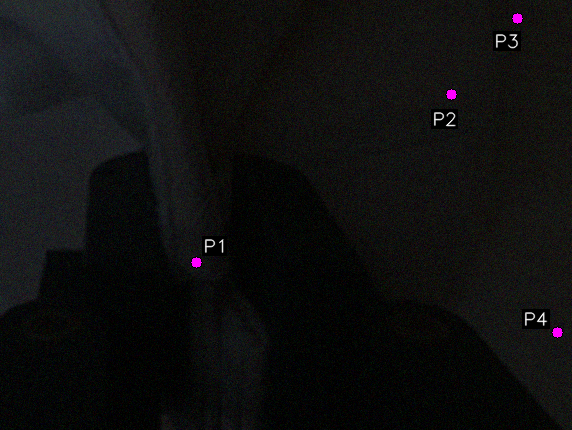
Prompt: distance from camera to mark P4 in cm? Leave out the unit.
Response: 18.3

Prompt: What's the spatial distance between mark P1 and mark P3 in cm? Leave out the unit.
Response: 11.9

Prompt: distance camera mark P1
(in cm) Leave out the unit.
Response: 8.4

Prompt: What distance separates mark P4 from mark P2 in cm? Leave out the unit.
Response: 7.5

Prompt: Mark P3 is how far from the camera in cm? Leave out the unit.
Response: 17.2

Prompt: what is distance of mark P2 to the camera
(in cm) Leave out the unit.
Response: 13.4

